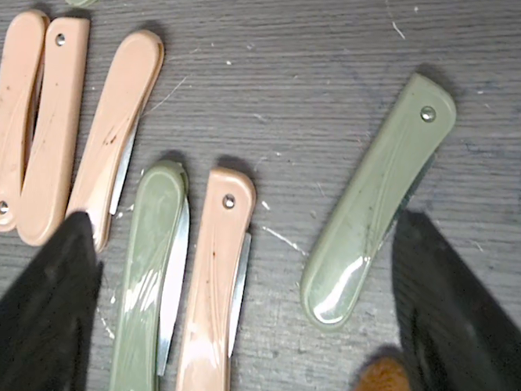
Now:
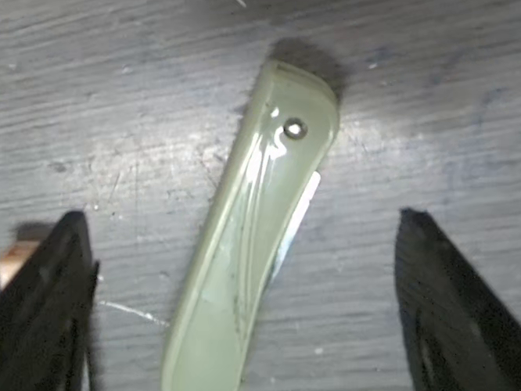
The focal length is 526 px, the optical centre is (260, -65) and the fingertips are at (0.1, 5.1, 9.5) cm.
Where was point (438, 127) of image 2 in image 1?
[519, 142]
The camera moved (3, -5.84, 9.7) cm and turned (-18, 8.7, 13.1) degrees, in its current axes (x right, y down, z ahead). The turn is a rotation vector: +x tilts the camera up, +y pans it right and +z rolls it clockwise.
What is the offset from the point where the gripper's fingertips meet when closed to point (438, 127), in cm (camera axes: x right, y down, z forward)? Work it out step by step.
Match in image 1: (519, 142)
Lens distortion: small
With the camera's turn undone = (519, 142) rotated by (18, -8.7, -13.1) degrees = (433, -86)
Disparity in y = -86 - 127 = -213 px
Pixels from centre = -86 - (-65) = -21 px
Depth = (focal length * move down - pixels from centre * move ahead) / disparity = (526 * (-5.84) - (-21) * 9.7) / (-213) = (-3071.84 - (-203.7)) / (-213) = -2868.14 / (-213) = 13.5 cm
Right of the camera ~ 4.6 cm
Down from the camera ~ 4.6 cm
From the fingertips = (right, down, depth) - fingertips = (4.6, 4.6, 13.5) - (0.1, 5.1, 9.5) = (4.5, -0.5, 4.0) cm
Is that point where the fingertips would close? no
